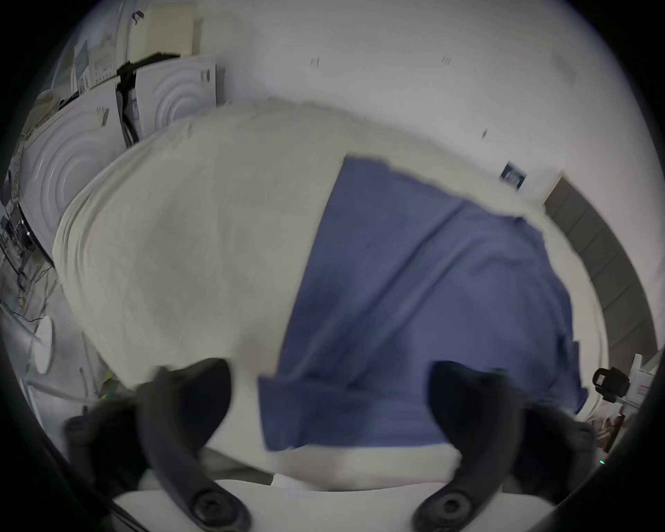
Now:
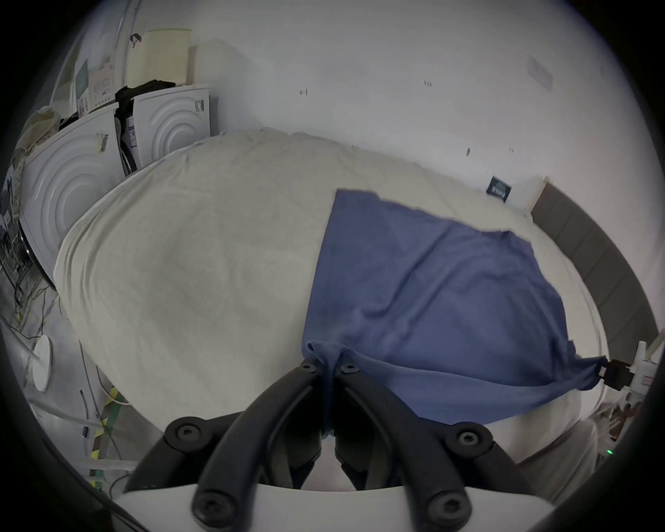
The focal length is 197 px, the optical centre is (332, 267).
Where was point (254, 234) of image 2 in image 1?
[252, 196]
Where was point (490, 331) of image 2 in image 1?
[500, 317]
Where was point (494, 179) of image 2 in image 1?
[508, 165]
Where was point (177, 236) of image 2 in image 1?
[172, 200]
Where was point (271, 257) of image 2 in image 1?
[269, 219]
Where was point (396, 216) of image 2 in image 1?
[407, 187]
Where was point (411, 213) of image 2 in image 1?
[424, 185]
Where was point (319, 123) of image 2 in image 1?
[330, 94]
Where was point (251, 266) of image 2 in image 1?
[246, 228]
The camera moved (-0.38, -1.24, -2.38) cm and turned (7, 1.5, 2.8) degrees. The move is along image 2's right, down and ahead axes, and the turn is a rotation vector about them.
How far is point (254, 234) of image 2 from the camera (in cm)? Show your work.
Same point in image 1: (252, 196)
Lens distortion: too large to triangulate
Estimated depth ≈ 28.5 cm
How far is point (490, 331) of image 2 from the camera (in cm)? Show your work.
Same point in image 1: (500, 317)
Lens distortion: too large to triangulate
Estimated depth ≈ 22.6 cm
